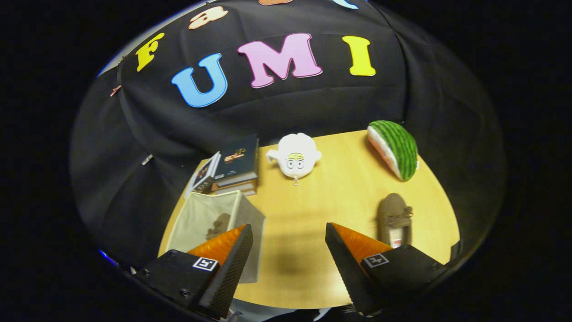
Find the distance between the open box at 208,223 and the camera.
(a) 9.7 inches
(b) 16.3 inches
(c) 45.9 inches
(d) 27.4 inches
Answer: (b) 16.3 inches
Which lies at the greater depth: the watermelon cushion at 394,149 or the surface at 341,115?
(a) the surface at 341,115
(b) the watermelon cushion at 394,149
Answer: (a) the surface at 341,115
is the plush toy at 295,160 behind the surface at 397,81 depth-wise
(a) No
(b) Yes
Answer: (a) No
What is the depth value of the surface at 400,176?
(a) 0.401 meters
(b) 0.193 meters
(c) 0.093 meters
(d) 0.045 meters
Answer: (a) 0.401 meters
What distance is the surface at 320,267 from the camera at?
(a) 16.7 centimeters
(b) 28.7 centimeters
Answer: (b) 28.7 centimeters
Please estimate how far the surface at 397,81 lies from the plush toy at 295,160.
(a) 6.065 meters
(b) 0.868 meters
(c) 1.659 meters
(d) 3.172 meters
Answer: (b) 0.868 meters
